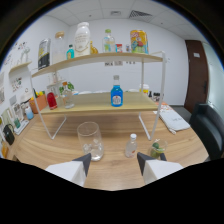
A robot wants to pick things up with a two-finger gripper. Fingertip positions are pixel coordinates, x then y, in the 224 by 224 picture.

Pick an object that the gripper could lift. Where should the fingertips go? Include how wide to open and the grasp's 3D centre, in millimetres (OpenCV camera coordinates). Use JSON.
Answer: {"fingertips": [[125, 139], [139, 144]], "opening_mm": 50, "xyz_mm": [65, 94, 263]}

